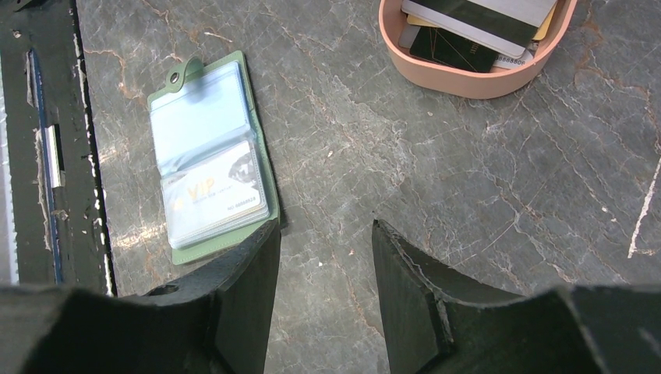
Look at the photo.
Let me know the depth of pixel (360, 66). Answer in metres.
0.250 m from the camera.
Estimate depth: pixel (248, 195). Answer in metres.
It's about 0.250 m away.
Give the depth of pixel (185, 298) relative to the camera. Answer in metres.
Roughly 0.065 m from the viewpoint.
